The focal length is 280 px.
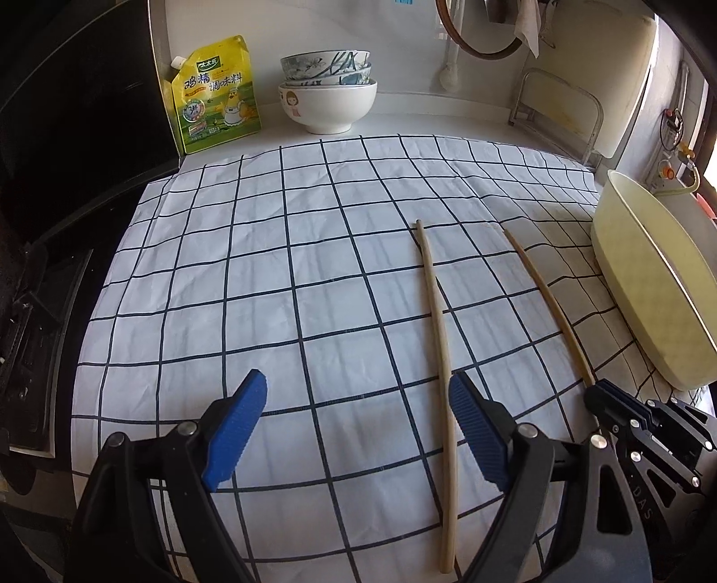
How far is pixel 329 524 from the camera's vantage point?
0.10 meters

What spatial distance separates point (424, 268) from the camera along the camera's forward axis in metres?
0.18

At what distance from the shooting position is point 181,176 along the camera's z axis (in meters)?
0.24

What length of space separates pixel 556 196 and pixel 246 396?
395 millimetres

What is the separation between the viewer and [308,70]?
9.03 inches

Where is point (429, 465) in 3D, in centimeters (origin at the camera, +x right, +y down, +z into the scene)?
(3.5, 8.0, 11.3)

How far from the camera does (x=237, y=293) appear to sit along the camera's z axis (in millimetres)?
168

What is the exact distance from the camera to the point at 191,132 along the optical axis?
0.965 ft

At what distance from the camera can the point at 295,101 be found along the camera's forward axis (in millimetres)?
265

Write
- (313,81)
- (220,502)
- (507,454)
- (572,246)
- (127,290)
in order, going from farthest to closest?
(313,81)
(572,246)
(127,290)
(220,502)
(507,454)

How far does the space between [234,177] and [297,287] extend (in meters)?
0.17

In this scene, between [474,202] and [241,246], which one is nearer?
[241,246]

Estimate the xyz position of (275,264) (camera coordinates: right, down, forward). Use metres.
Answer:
(-0.057, -0.025, 0.183)

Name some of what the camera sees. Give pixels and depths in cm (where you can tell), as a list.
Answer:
- metal rack (560, 112)
- yellow seasoning pouch (215, 97): 27.8 cm
- dark stove (41, 314)

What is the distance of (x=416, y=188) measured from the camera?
243 mm

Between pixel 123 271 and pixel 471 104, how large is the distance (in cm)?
62.5

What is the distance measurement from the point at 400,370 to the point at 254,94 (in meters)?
0.42

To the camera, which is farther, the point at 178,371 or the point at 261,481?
the point at 178,371
